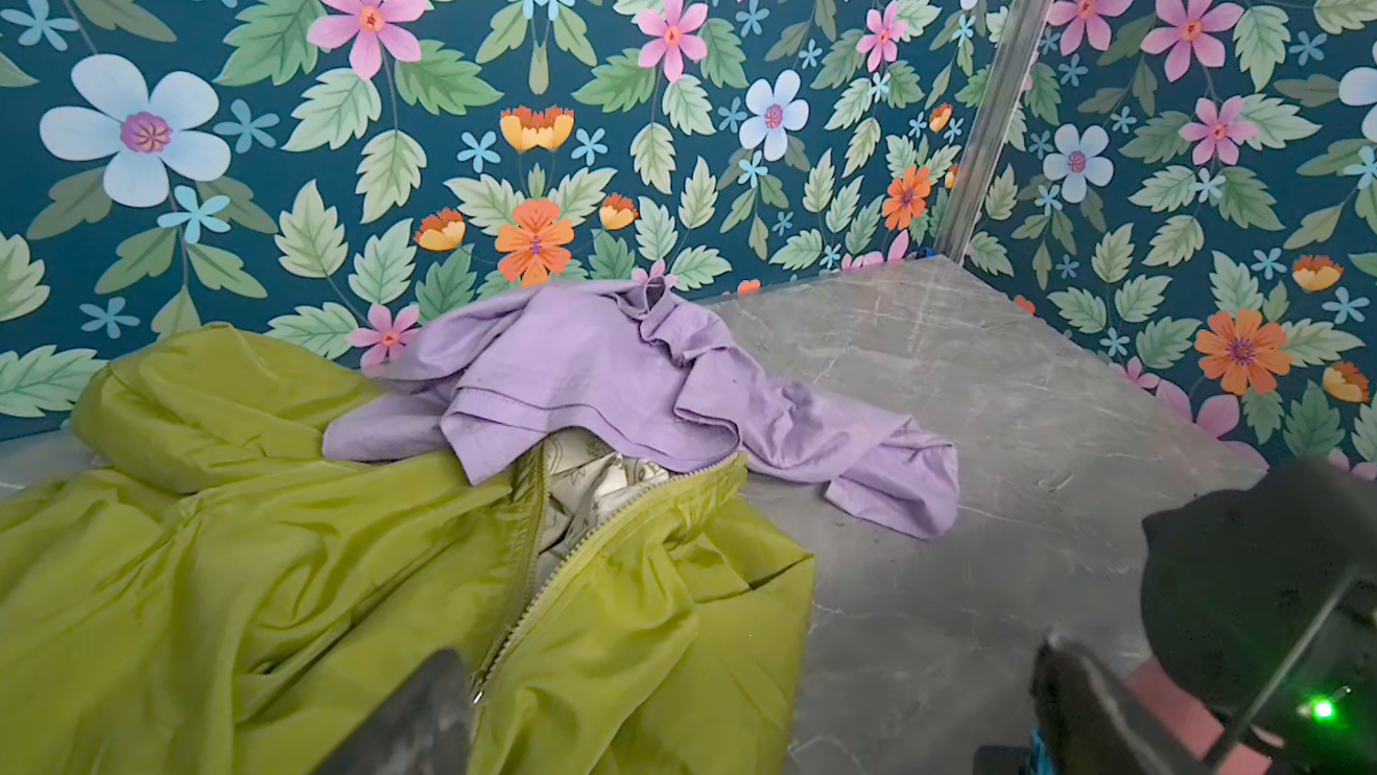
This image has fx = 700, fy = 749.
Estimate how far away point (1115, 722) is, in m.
0.076
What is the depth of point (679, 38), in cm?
62.4
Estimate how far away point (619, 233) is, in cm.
68.0
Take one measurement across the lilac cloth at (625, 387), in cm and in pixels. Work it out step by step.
Physical size ≈ 40.1 cm
Opposite edges: (396, 358), (914, 424)
Apparent size = √((914 - 396)² + (424 - 358)²) = 522 px
